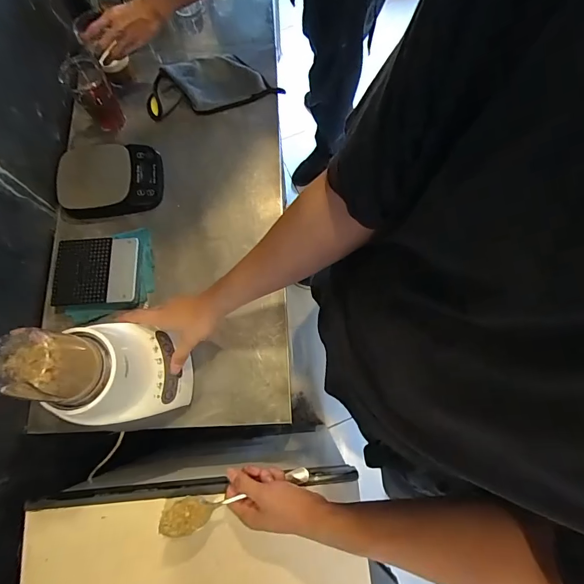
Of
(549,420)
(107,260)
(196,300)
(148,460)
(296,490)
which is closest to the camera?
(549,420)

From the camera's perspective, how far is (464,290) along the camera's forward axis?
0.244m

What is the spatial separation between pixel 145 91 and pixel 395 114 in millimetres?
786

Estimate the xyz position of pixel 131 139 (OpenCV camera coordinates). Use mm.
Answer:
(-344, -326, 807)

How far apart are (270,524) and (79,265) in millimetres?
551

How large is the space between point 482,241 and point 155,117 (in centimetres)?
80.5

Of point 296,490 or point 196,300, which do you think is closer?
point 296,490

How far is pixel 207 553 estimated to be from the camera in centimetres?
52.1

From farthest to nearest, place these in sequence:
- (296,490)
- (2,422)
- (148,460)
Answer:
(148,460)
(2,422)
(296,490)

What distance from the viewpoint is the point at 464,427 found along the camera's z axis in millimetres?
274

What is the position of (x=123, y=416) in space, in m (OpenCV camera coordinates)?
(-0.238, 0.176, 0.534)

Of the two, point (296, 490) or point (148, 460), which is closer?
point (296, 490)

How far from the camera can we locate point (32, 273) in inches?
26.70

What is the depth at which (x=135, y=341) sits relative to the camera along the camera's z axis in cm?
56.7

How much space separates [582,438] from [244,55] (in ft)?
3.063

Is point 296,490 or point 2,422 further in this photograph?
point 2,422

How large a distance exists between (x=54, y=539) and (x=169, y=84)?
0.848 metres

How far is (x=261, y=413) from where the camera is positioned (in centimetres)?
63.8

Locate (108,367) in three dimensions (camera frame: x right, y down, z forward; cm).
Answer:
(-24.2, 10.0, 49.9)

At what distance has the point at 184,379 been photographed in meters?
0.612

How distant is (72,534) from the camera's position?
0.547 m

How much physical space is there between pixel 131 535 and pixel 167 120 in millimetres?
767

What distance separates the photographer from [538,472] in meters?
0.227
